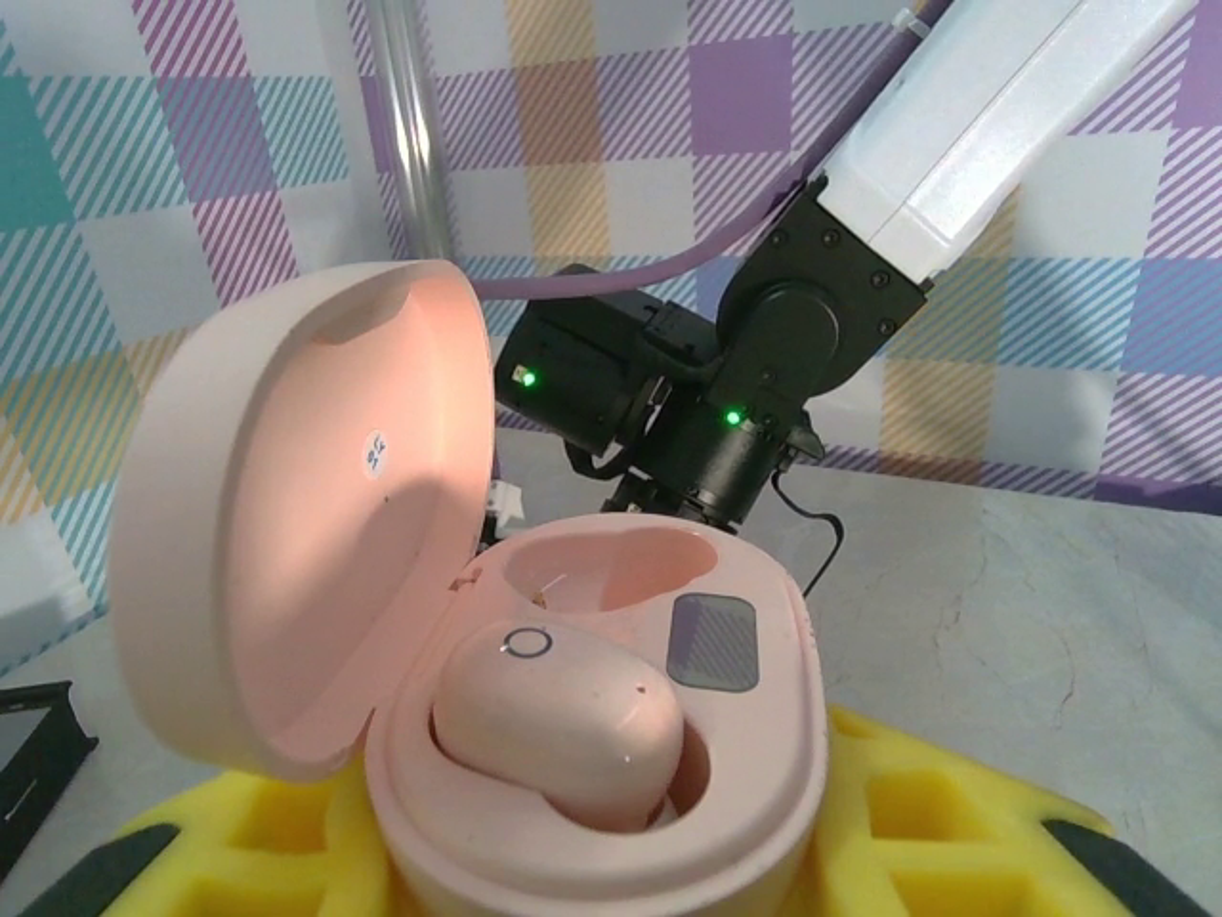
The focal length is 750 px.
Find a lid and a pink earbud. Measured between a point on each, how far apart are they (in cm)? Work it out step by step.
Lid: pixel (302, 491), depth ≈ 6.8 cm
Pink earbud: pixel (545, 707), depth ≈ 5.7 cm
Offset in the image plane ≈ 2.8 cm
Depth offset = 6.8 − 5.7 = 1.1 cm
Straight-line distance = √(offset in the image plane² + depth offset²) = √(2.8² + 1.1²) = 3.0 cm
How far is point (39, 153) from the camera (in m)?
0.48
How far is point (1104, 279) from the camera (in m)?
0.57
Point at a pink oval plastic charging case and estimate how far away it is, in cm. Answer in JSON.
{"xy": [298, 577], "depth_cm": 6.6}
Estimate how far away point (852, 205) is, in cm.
24.8
